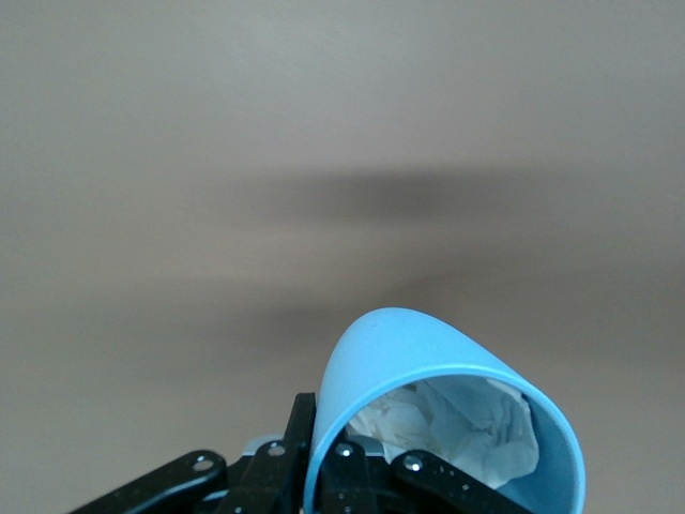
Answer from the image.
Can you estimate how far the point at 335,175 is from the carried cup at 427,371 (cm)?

16.3 centimeters

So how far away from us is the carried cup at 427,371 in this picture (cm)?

11.9 centimeters

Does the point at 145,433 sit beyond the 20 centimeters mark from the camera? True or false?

true

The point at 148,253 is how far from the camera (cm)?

27.5 centimeters

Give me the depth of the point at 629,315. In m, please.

0.285 meters

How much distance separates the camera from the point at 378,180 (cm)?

25.6 centimeters

